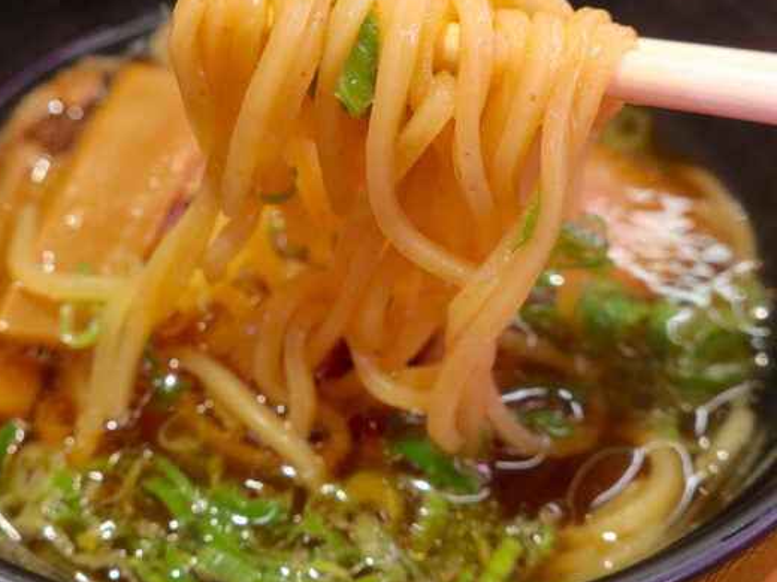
Camera-to-point at column 446, row 263 range in centimetres?
24.6 centimetres
Is the chopped green onion seen at column 360, row 69 nearer to the point the photo was taken from than the point at column 712, row 205?
Yes
Camera distance of the point at column 339, row 323 in centimetres?
26.7 centimetres
Give the depth of the point at column 564, row 54 relative to the camera. (in centimetres)
23.2 centimetres
